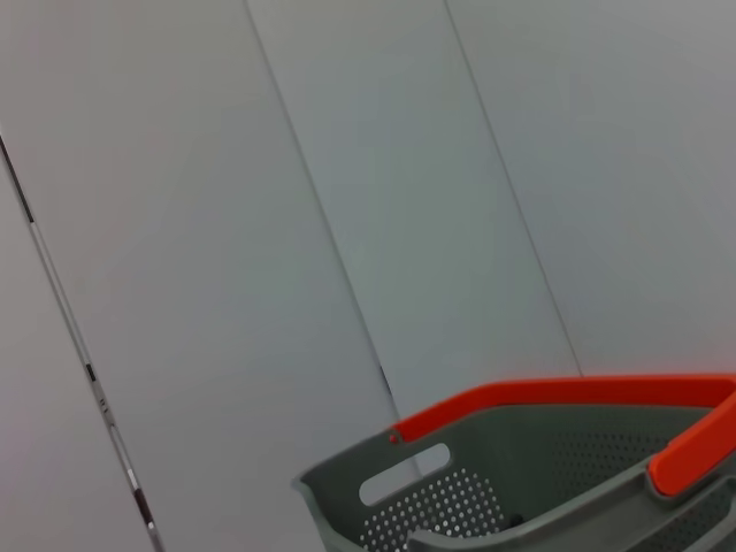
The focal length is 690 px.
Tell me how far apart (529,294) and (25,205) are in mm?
594

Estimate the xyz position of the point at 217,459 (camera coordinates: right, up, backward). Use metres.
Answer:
(-0.198, -0.227, -0.879)

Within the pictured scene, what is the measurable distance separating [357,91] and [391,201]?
135mm

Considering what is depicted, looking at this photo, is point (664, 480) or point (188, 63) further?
point (188, 63)

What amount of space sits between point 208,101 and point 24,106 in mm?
218

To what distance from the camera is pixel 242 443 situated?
89.2 cm

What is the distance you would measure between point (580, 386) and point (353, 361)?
15.43 inches

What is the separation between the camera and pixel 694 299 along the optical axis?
522mm

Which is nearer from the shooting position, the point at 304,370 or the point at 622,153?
the point at 622,153

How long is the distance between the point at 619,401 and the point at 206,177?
582 millimetres

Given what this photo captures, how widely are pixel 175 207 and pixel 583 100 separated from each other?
54.1cm

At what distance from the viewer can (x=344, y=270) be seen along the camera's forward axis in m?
0.970

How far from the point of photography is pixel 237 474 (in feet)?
2.907

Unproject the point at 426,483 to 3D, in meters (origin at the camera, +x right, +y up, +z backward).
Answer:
(0.053, -0.215, -0.732)

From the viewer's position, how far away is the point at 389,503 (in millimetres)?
713

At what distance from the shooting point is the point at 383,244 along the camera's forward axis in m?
0.869

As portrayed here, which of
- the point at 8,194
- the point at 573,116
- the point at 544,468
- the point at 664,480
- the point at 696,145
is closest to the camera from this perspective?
the point at 664,480

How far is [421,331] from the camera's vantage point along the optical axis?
0.860 m

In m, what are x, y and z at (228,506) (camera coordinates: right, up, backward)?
(-0.184, -0.286, -0.878)

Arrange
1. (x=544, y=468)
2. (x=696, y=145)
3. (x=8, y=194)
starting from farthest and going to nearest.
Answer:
(x=8, y=194) > (x=544, y=468) > (x=696, y=145)

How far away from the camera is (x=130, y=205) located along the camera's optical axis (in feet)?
2.861

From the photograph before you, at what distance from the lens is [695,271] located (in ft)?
1.688
